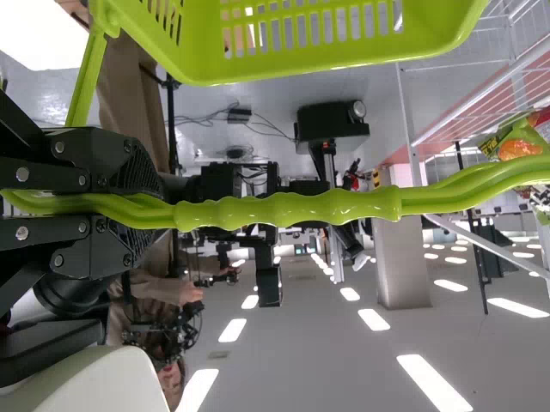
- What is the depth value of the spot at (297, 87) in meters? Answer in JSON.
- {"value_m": 2.44}
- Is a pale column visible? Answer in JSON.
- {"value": true}
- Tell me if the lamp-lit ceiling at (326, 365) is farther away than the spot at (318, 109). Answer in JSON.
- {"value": true}
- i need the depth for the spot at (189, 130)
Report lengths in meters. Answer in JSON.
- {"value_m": 3.15}
